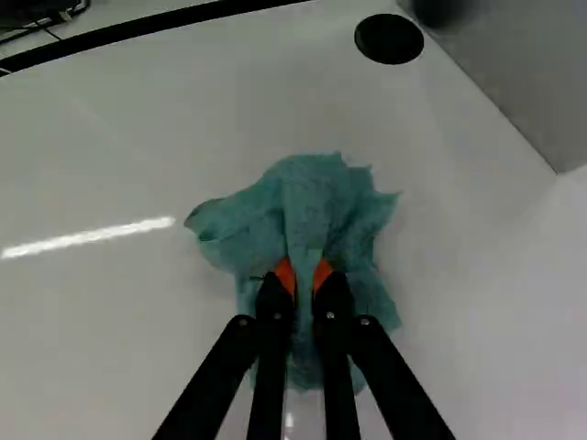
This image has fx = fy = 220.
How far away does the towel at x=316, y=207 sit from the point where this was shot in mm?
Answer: 156
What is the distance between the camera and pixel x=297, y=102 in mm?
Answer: 257
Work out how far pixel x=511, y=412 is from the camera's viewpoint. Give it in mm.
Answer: 172
